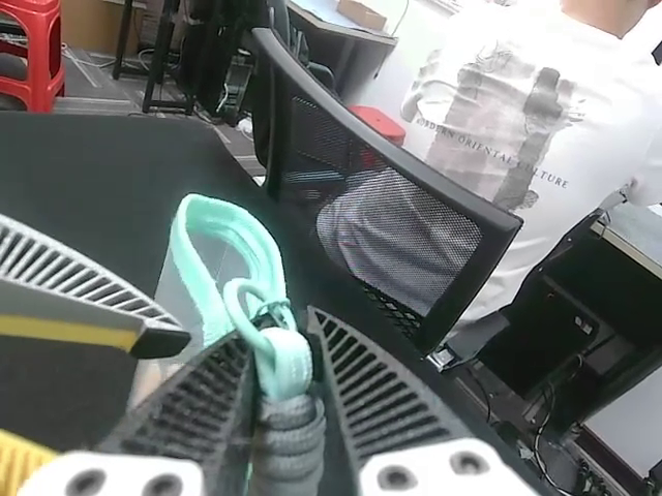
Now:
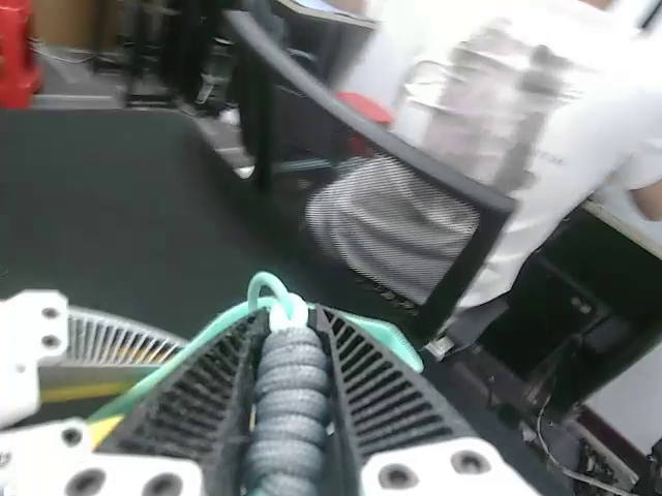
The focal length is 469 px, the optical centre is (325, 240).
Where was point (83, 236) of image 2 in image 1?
[108, 234]
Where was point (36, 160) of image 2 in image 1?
[67, 162]
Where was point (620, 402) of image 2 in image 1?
[618, 424]
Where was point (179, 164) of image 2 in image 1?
[198, 171]
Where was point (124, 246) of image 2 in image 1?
[145, 245]
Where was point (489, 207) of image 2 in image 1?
[492, 224]
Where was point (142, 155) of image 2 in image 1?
[164, 161]
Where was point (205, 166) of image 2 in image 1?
[222, 174]
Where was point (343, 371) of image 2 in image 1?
on the gripper
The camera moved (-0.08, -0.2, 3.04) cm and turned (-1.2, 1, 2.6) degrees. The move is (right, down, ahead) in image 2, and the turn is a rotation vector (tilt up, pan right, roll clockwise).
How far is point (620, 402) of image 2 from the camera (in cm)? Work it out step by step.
In image 1: (618, 424)
Lens distortion: small
With the camera's turn undone = (618, 424) rotated by (1.2, -1, -2.6) degrees = (612, 398)
Shift in x = 612 − 620 = -8 px, too small to triangulate
Depth ≈ 156.2 cm
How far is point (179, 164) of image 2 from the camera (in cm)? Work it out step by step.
In image 1: (198, 171)
Lens distortion: small
With the camera's turn undone = (198, 171) rotated by (1.2, -1, -2.6) degrees = (185, 167)
Shift in x = 185 − 179 = 6 px, too small to triangulate
Depth ≈ 60.6 cm
